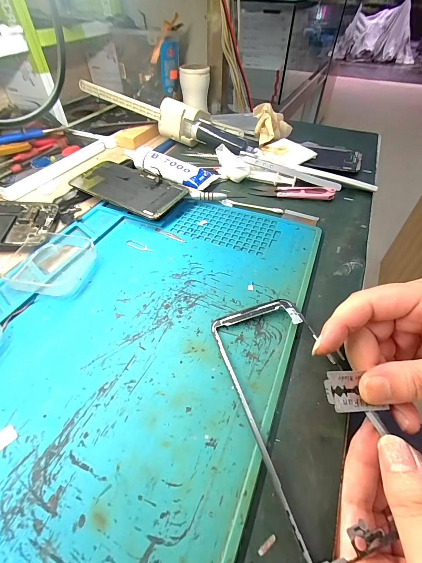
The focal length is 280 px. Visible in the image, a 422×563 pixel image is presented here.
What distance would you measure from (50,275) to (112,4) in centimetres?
54.8

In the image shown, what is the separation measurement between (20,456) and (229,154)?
372mm

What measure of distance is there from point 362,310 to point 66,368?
19.8 centimetres

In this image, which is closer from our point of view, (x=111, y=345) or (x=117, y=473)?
(x=117, y=473)

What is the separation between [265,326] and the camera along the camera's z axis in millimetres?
213

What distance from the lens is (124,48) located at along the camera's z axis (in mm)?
470

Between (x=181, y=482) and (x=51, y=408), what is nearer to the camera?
(x=181, y=482)

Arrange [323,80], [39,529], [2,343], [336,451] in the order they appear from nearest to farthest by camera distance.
[39,529]
[336,451]
[2,343]
[323,80]

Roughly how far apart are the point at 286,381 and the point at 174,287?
117 mm

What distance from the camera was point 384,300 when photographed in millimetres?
169

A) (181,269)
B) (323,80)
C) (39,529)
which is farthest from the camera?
(323,80)

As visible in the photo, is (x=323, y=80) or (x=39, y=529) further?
(x=323, y=80)

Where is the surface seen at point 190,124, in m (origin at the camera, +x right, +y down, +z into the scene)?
(-0.031, -0.238, 0.420)

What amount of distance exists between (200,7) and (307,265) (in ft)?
1.720

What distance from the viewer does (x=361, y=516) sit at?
0.139 meters

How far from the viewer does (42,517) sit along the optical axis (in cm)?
13.6

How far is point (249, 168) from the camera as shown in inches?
14.20

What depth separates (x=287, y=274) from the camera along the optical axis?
0.253m

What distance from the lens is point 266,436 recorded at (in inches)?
6.32

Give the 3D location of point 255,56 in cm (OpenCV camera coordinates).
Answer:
(16.4, -82.9, 102.2)

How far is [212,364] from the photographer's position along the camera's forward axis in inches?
7.59

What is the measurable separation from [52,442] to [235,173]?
330 millimetres

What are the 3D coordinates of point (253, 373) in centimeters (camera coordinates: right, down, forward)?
(2.9, 6.2, 18.8)
